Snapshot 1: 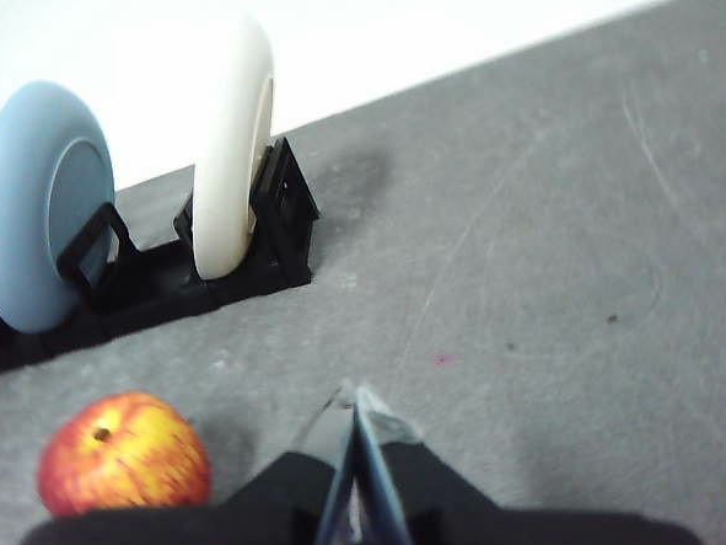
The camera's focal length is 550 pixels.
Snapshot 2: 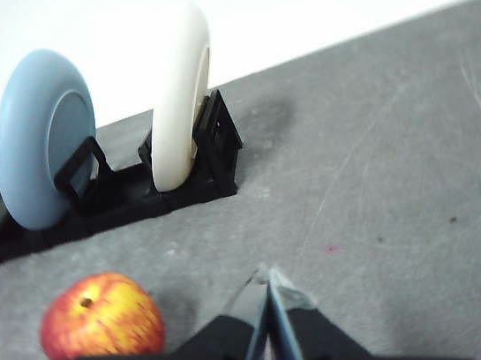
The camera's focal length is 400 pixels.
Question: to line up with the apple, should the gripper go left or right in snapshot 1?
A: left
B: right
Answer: A

